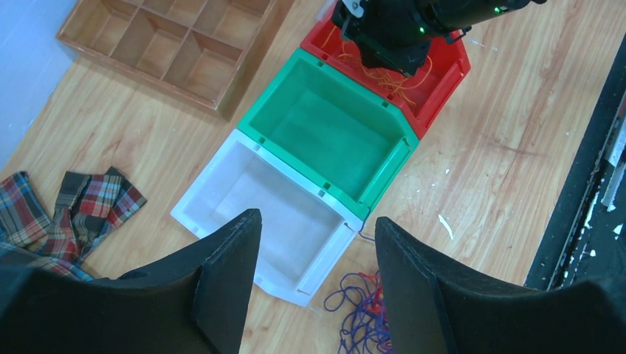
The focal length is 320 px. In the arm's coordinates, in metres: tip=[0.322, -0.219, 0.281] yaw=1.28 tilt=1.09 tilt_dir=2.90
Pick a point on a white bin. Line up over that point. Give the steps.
White bin: pixel (210, 194)
Going straight down, the gripper lands at: (338, 238)
Gap right in the image ≈ -0.155 m
Gap up in the image ≈ 0.050 m
Image right, in the arm's axes = (cos(yaw), sin(yaw)) = (cos(1.28), sin(1.28)) = (0.287, 0.958)
Image up, in the arm's axes = (-sin(yaw), cos(yaw)) = (-0.958, 0.287)
Move = gap right × image right + gap up × image up = -0.155 × (0.287, 0.958) + 0.050 × (-0.958, 0.287) = (-0.092, -0.134) m
Target = tip + move = (0.322, -0.219) + (-0.092, -0.134) = (0.230, -0.353) m
Length of the move = √((-0.092)² + (-0.134)²) = 0.163 m
Lined up before moving (within 0.02 m)? 0.163 ≥ 0.02, so no
